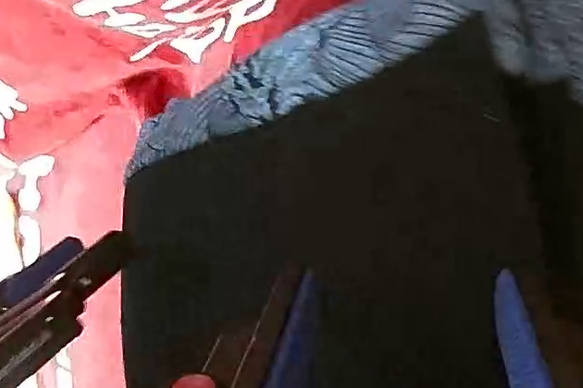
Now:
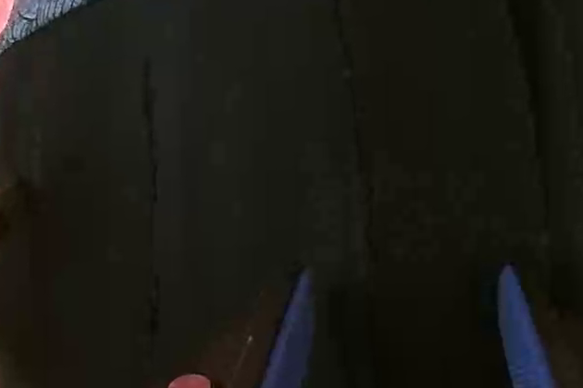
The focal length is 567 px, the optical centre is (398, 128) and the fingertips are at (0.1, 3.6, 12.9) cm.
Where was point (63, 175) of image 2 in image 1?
[199, 282]
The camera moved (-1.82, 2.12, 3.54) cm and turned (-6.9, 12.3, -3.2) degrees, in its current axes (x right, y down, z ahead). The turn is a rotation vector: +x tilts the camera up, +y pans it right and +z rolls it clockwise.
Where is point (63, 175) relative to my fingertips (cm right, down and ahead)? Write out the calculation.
Same point in image 1: (199, 282)
Lens distortion: too large to triangulate
Estimated depth ≈ 19.5 cm
Right of the camera ≈ -13.3 cm
Down from the camera ≈ 1.9 cm
Offset = (right, down, depth) - fingertips = (-13.3, 1.9, 19.5) - (0.1, 3.6, 12.9) = (-13.4, -1.7, 6.6) cm
If I closed now, would that point be between the fingertips? no
